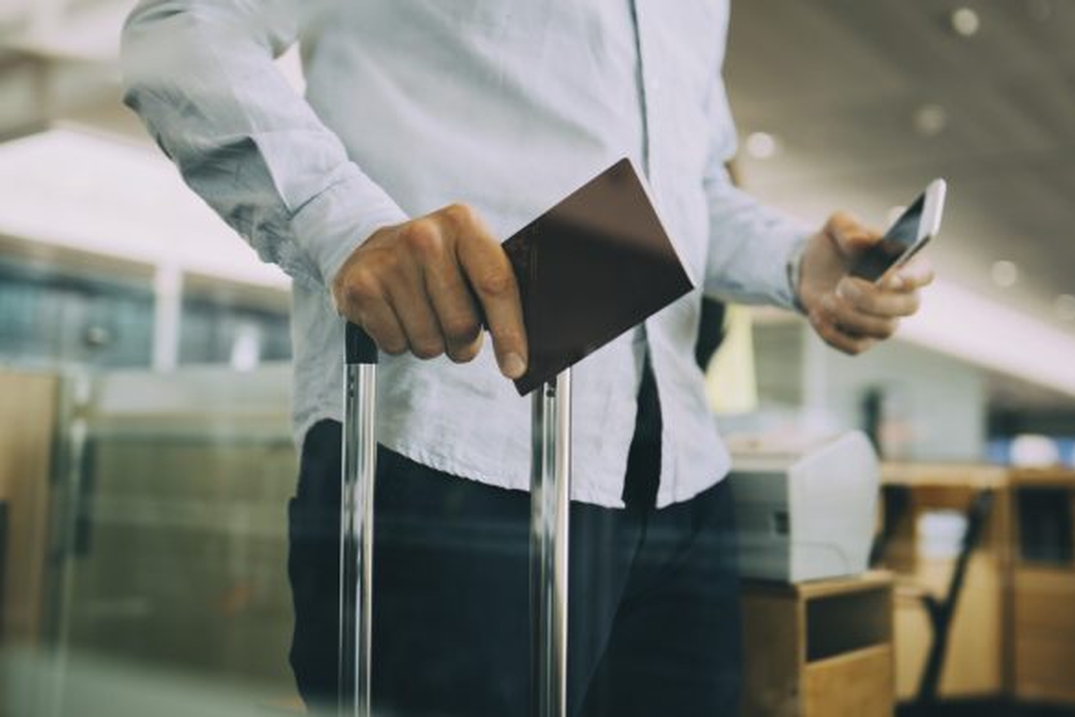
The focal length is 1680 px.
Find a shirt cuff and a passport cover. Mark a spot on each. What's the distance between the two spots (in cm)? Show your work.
Shirt cuff: pixel (342, 221), depth ≈ 108.6 cm
Passport cover: pixel (592, 271), depth ≈ 102.0 cm
Gap across the image ≈ 16.6 cm
Depth gap = 108.6 − 102.0 = 6.6 cm
Distance = √(gap across the image² + depth gap²) = √(16.6² + 6.6²) = 17.9 cm
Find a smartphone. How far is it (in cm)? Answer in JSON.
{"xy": [905, 234], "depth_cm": 123.8}
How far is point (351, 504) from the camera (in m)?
1.125
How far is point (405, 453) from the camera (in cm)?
118.8
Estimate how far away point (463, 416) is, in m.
1.206
